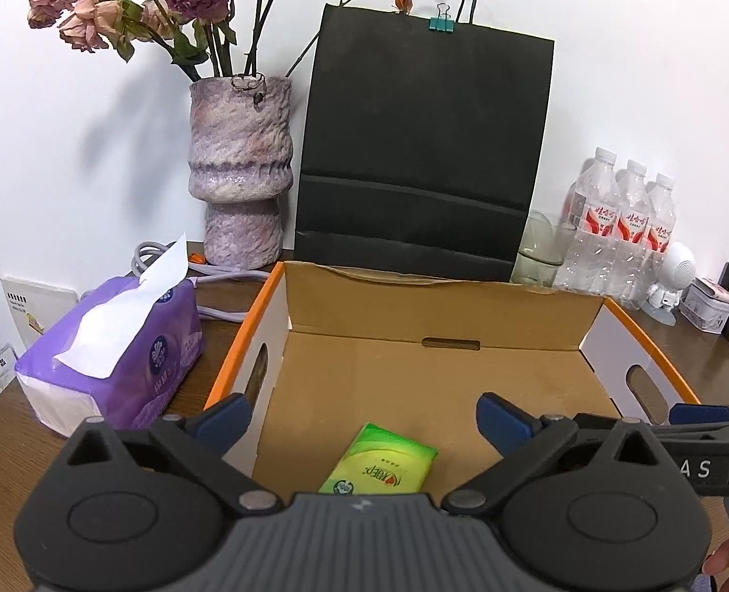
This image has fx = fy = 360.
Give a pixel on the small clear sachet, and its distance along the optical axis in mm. I can't tell, because I don't see any small clear sachet.
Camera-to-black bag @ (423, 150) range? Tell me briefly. Depth: 348 mm.
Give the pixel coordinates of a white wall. (79, 155)
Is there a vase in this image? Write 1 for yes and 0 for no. 1
